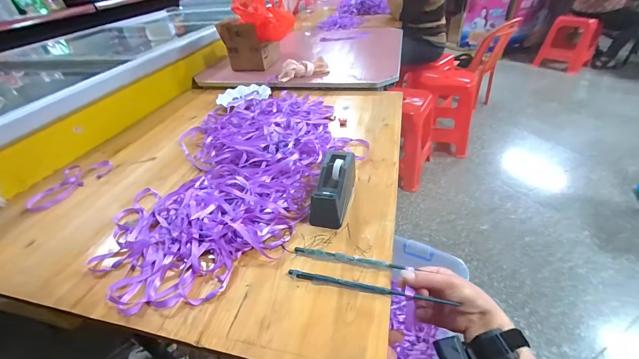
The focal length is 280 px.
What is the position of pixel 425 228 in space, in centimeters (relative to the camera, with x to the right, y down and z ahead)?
(52.9, 24.7, 140.3)

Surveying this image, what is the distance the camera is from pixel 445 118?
1985 millimetres

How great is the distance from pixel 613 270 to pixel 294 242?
4.475 ft

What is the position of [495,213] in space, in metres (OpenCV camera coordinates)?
(0.885, 0.171, 1.404)

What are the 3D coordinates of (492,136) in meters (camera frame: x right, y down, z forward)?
(1.192, -0.294, 1.930)

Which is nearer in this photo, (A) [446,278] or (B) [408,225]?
(A) [446,278]

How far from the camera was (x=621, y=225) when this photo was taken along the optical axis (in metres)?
1.30

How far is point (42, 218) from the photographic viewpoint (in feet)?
1.93

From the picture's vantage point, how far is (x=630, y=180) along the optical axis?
153.3 centimetres

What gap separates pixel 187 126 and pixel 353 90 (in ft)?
1.85

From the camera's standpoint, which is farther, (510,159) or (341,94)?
(510,159)

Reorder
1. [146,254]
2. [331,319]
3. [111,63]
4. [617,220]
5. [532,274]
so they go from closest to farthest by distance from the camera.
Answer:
[331,319]
[146,254]
[111,63]
[532,274]
[617,220]

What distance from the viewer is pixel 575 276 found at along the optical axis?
111.1 centimetres

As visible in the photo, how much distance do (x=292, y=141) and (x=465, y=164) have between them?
4.770ft

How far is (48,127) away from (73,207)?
0.25 m

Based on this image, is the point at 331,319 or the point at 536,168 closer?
the point at 331,319

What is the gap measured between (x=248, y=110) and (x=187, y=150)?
21.9cm

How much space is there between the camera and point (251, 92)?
1024 mm

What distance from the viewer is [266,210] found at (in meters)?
0.50

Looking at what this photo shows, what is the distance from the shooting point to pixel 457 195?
1.55 meters

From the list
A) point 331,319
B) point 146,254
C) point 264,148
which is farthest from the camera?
point 264,148

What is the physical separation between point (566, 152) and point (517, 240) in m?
0.85

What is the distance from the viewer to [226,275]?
1.425ft
